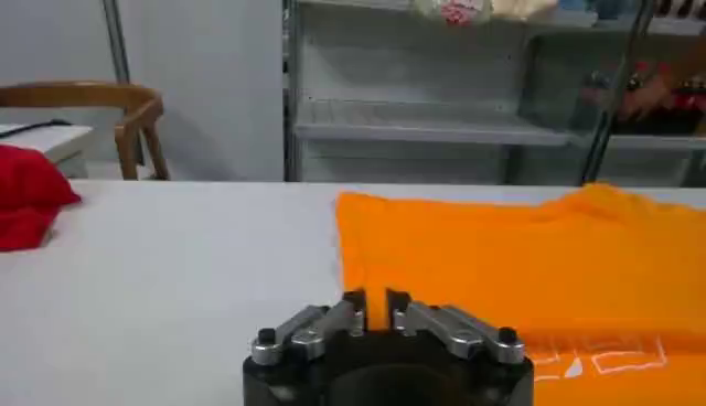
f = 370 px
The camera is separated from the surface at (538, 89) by 137.4 centimetres.
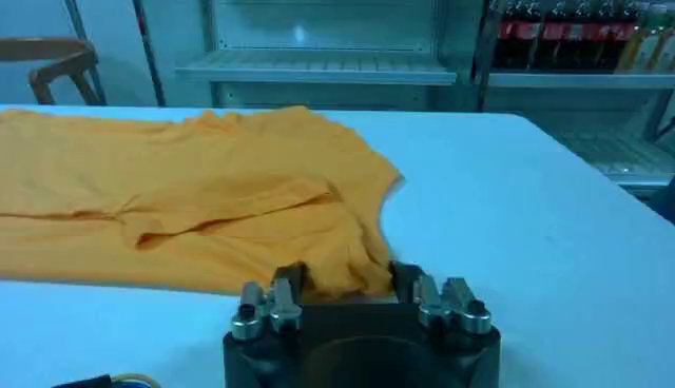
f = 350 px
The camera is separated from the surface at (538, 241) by 28.0 centimetres.
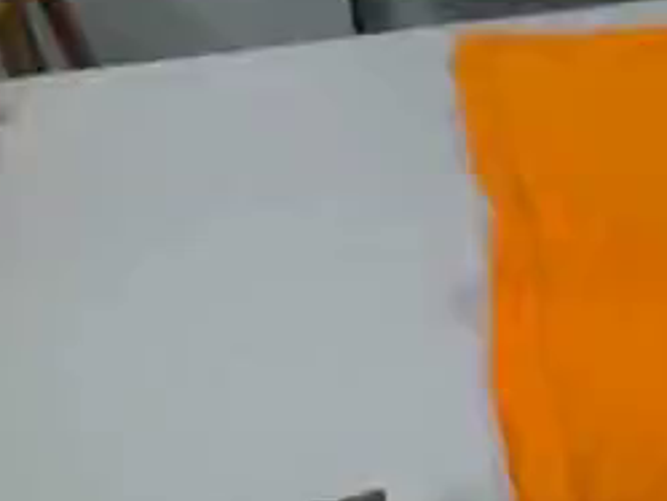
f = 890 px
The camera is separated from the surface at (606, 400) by 27.9 centimetres.
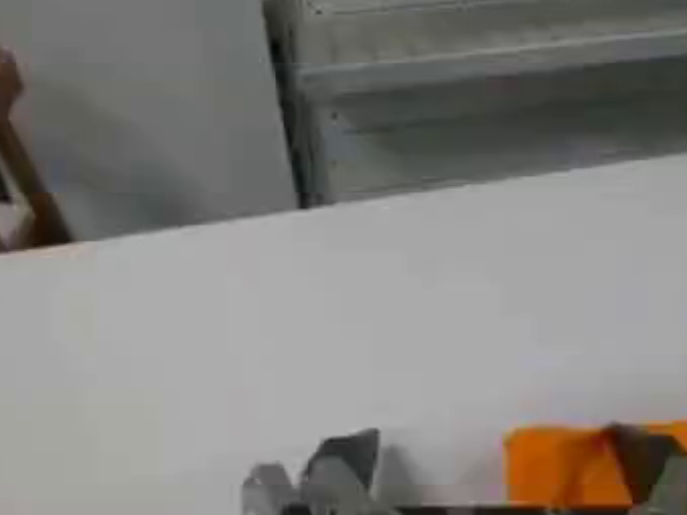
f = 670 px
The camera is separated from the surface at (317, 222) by 39.9 centimetres.
